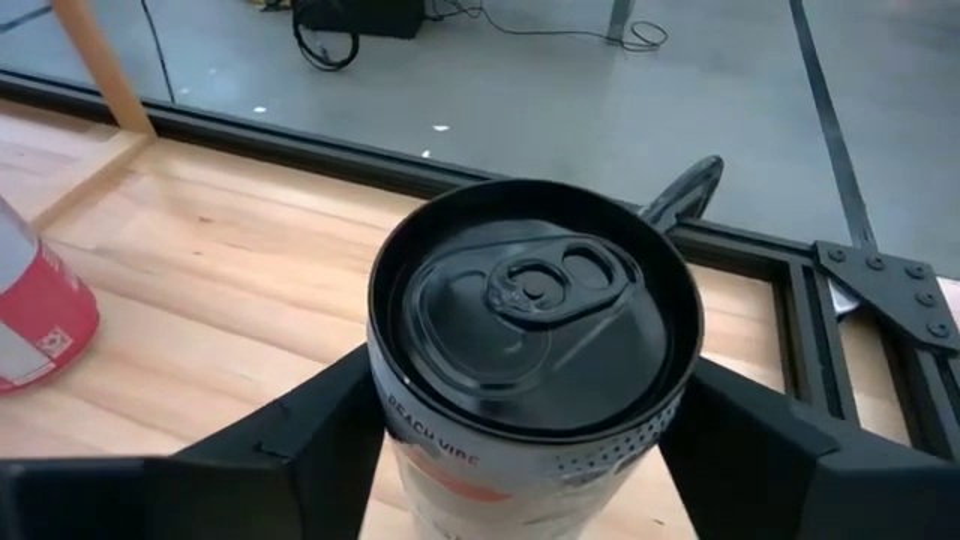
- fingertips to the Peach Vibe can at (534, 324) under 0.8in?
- no
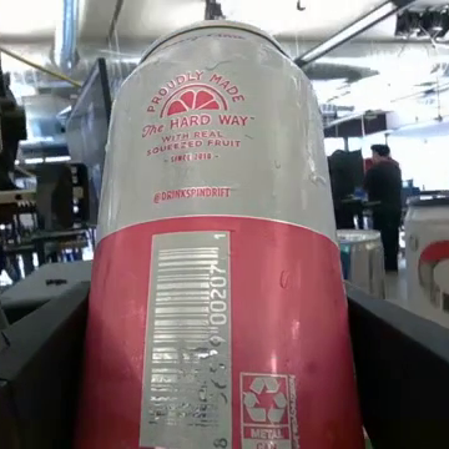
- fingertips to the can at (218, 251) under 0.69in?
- no
